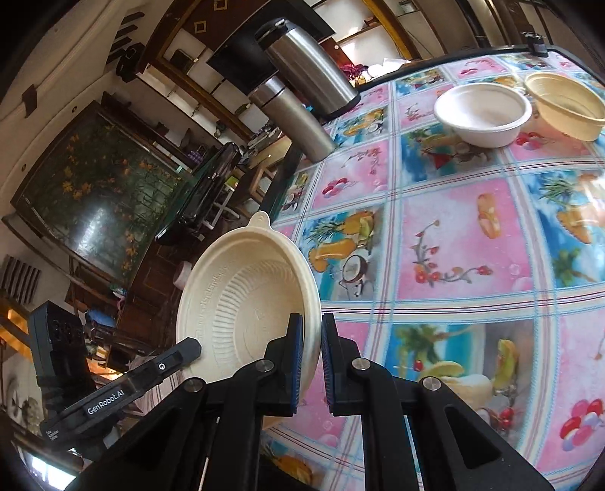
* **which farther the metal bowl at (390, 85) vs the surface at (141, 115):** Not found.
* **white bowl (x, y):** (484, 114)
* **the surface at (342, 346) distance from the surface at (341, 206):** 24.6 centimetres.
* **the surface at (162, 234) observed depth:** 174.9 centimetres.
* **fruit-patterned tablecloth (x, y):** (454, 244)
